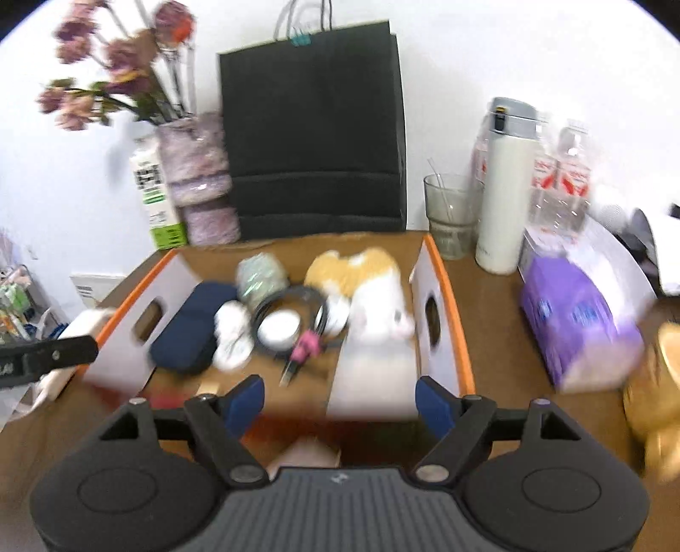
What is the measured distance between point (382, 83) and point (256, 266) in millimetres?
257

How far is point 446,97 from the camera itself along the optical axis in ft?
1.222

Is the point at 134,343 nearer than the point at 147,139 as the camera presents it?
Yes

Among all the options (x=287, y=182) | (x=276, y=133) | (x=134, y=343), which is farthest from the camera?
(x=287, y=182)

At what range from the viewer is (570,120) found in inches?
12.46

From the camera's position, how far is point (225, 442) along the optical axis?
0.066 meters

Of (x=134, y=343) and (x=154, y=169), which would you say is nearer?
(x=134, y=343)

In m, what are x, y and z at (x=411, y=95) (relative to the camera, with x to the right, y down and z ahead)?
(0.101, -0.309, 0.383)

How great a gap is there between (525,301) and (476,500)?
0.324 m

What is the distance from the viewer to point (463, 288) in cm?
37.2

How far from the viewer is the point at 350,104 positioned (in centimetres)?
32.2

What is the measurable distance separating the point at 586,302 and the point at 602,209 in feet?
0.856

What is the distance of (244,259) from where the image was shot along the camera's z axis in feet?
1.225

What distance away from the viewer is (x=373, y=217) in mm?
406

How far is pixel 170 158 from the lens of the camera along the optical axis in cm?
40.2

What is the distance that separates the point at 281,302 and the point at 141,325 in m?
0.165

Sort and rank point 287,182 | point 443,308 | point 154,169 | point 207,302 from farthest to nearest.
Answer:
1. point 154,169
2. point 287,182
3. point 207,302
4. point 443,308

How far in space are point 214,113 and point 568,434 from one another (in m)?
0.528

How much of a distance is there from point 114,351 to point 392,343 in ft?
0.881

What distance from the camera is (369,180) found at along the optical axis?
377 mm

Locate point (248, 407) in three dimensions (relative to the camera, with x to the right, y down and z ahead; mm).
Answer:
(-36, 39, 113)

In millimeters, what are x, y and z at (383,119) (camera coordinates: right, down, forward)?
(48, -217, 322)

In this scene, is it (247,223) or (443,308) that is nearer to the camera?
(443,308)
